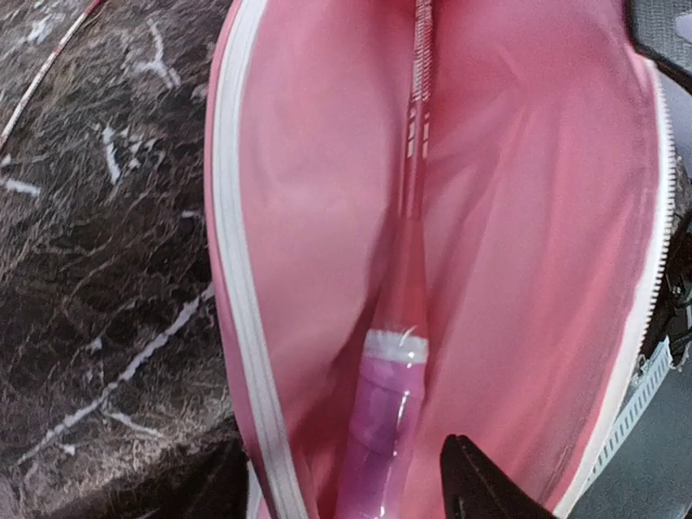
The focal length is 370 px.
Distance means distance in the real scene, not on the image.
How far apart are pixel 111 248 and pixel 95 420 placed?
102 millimetres

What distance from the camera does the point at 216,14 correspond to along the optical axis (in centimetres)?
22.1

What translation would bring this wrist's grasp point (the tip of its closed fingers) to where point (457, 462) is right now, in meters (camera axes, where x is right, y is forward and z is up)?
(0.028, -0.010, 0.003)

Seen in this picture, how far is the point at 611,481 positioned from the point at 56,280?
0.520m

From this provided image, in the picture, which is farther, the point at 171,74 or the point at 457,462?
the point at 171,74

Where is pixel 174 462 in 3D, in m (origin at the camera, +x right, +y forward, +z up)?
(-0.095, 0.182, -0.118)

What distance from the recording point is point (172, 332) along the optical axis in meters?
0.192

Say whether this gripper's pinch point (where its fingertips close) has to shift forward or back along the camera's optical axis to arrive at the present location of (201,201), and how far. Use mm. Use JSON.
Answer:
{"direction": "forward", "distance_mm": 113}

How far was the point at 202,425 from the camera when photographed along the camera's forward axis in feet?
0.623

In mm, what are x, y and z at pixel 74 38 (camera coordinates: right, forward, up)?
(-192, 190, 162)

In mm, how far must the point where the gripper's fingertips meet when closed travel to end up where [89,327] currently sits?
169

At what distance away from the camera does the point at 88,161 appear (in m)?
0.188

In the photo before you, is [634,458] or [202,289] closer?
[202,289]

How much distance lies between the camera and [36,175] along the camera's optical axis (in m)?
0.177

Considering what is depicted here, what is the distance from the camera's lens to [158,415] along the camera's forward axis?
184 millimetres

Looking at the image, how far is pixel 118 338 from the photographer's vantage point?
18.3 cm

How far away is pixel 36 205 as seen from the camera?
0.176 m

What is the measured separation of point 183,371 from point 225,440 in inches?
1.87

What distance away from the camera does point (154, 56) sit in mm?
206

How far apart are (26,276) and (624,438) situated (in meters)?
0.538

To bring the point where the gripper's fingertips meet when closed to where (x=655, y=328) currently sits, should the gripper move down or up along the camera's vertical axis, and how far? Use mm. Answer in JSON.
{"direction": "down", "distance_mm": 24}

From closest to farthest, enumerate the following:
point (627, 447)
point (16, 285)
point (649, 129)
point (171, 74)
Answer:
point (649, 129), point (16, 285), point (171, 74), point (627, 447)

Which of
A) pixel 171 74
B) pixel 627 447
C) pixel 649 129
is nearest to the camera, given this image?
pixel 649 129

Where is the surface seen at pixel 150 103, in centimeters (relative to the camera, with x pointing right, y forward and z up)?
(-11.9, 20.3, 10.1)

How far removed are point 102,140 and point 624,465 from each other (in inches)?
22.03

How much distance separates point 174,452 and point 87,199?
0.158 m
